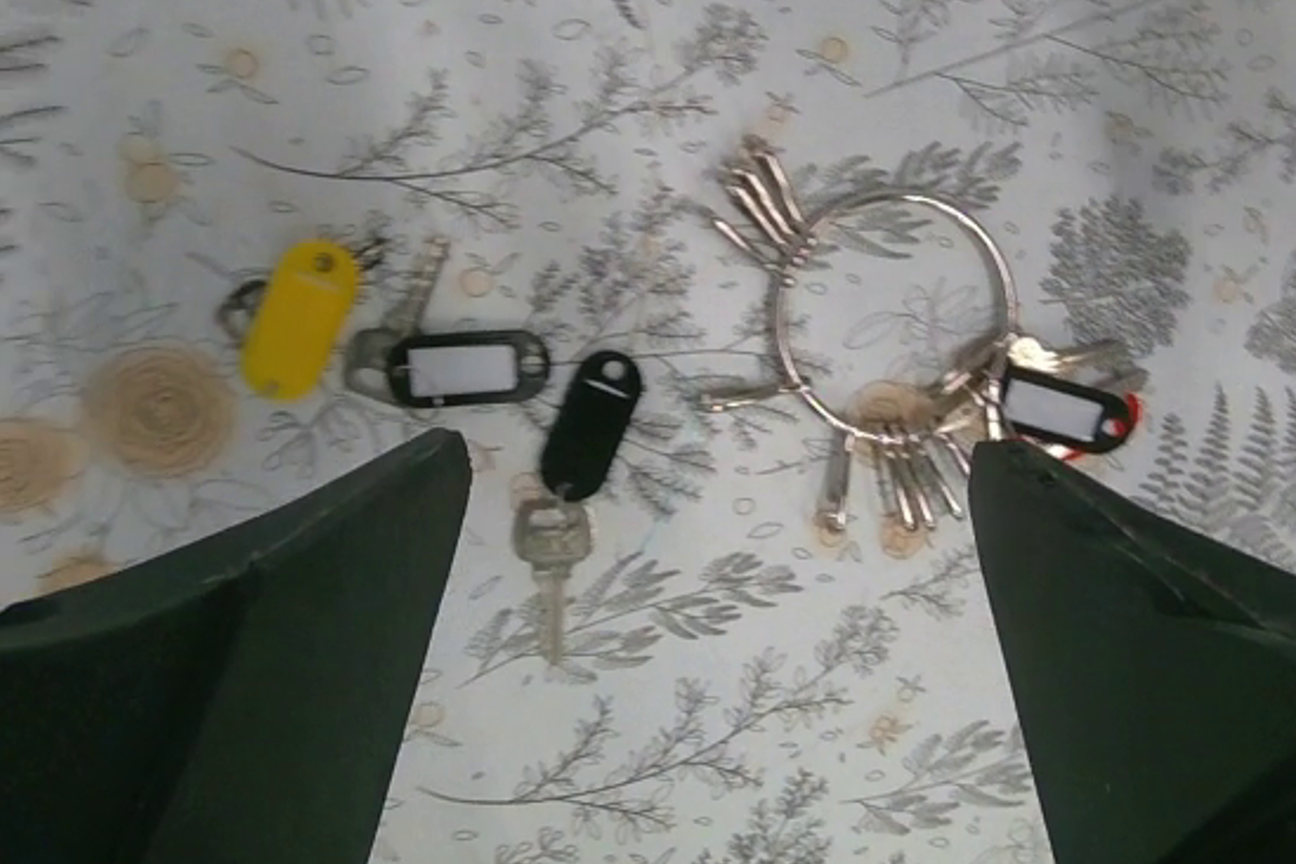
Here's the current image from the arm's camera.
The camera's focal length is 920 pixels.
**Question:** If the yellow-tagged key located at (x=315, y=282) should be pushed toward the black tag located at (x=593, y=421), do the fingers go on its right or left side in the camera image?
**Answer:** left

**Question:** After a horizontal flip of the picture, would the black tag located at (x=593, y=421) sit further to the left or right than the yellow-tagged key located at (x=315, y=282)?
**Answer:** left

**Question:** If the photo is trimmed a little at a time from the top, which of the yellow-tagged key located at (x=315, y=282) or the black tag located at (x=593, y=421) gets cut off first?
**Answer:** the yellow-tagged key

